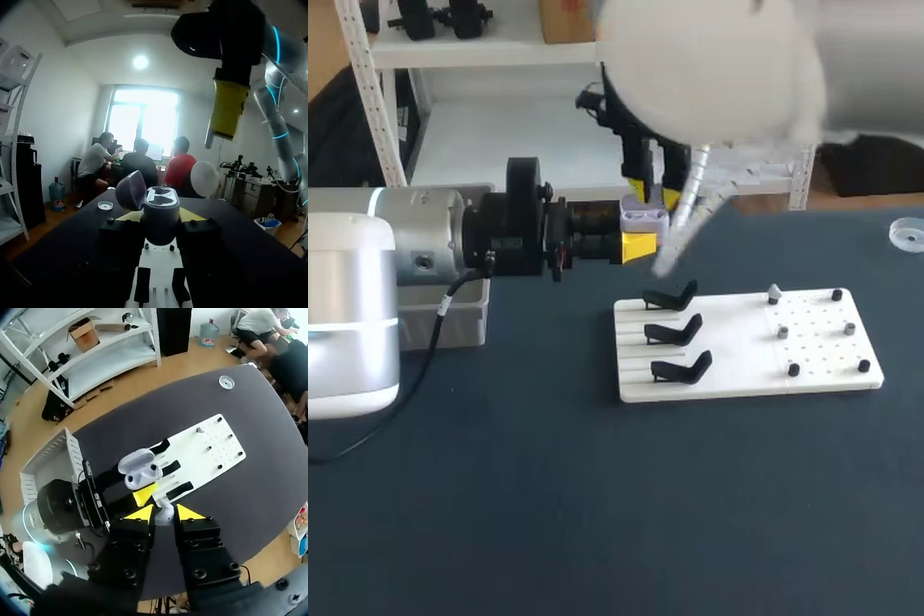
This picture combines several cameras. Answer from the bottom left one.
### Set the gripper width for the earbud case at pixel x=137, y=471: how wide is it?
approx. 42 millimetres

